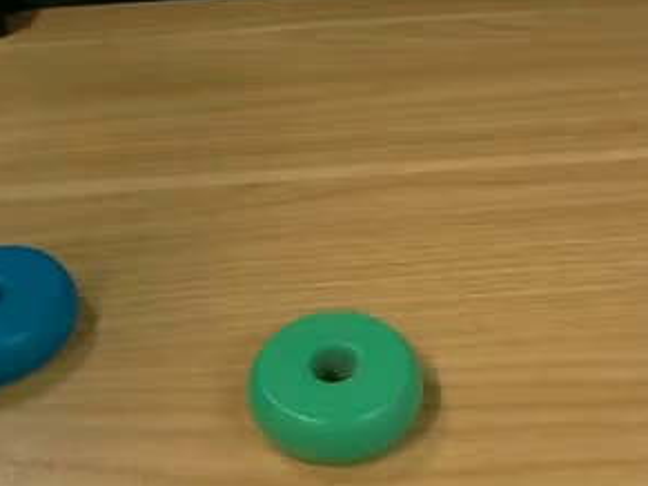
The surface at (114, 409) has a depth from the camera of 12in.
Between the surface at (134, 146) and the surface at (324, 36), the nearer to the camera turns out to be the surface at (134, 146).
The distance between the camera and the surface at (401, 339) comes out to 12in.
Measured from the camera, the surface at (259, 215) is 15in away.
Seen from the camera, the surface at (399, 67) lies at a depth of 20in.
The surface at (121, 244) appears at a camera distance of 15in.
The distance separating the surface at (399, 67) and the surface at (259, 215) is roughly 6in.
